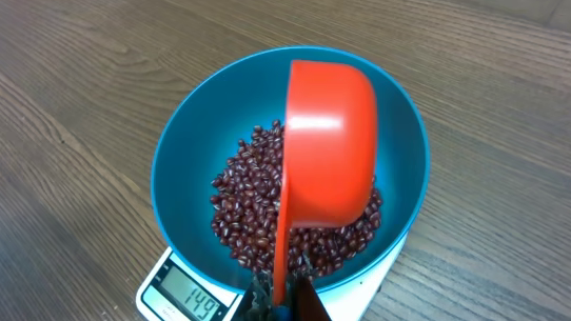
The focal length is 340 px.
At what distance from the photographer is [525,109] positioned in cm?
30.2

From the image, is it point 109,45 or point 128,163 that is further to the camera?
point 109,45

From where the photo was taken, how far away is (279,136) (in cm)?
27.8

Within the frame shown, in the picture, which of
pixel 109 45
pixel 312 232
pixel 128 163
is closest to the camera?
pixel 312 232

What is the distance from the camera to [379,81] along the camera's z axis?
0.722ft

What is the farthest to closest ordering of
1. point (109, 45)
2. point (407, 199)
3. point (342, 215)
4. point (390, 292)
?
point (109, 45), point (390, 292), point (407, 199), point (342, 215)

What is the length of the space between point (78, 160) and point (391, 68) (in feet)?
1.13

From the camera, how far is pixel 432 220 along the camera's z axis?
271mm

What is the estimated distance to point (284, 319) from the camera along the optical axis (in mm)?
72

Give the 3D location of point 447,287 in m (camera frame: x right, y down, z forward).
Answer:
(0.119, 0.093, 0.245)

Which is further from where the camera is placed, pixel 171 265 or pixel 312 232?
pixel 171 265

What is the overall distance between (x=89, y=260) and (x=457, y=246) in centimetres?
31.5

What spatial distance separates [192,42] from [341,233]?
31.8 cm

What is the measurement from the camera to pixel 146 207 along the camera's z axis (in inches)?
12.76

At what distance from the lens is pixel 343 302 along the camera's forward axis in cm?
23.2

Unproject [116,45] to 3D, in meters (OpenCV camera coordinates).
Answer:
(-0.219, -0.149, 0.448)

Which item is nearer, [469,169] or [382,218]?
[382,218]

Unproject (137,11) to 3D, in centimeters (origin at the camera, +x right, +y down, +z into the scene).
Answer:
(-20.4, -20.6, 47.7)

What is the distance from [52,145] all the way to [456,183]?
0.42 meters

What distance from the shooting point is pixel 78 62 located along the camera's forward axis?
44.6cm

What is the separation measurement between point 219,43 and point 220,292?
290 mm

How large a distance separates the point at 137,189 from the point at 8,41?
36.0 cm

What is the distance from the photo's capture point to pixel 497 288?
23.9cm
